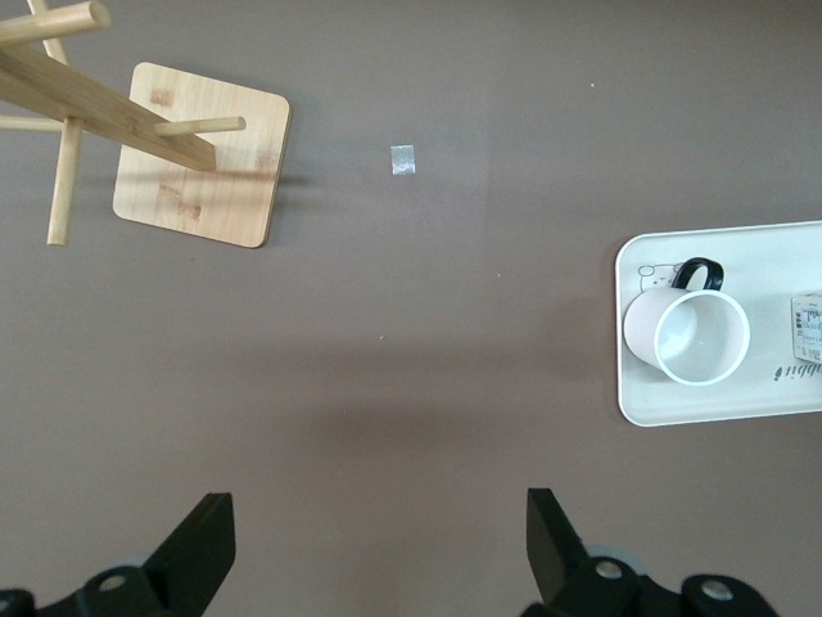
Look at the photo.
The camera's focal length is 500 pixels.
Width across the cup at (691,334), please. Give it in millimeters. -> 99 mm
